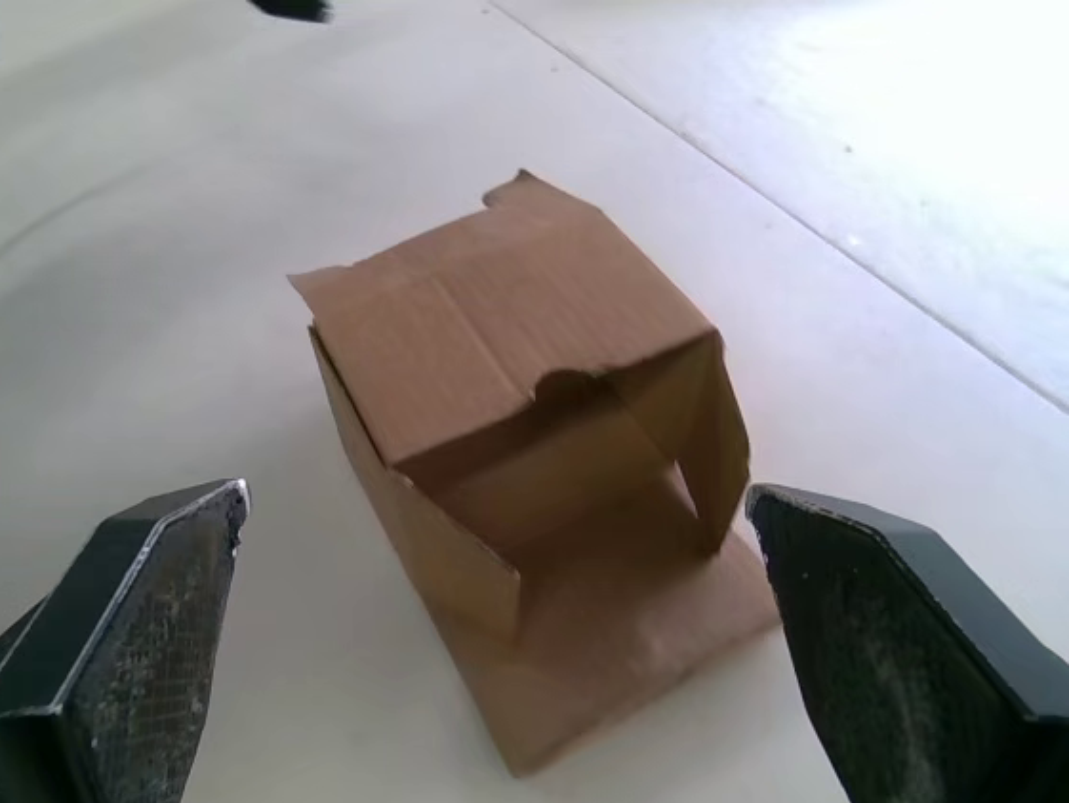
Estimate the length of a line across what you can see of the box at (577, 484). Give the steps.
Physical size ≈ 14.6 cm
Edge pixels: (448, 225), (676, 681)
Apparent size = √((676 − 448)² + (681 − 225)²) = 510 px
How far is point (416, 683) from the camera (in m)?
0.21
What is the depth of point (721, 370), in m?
0.19
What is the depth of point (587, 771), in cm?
18.6
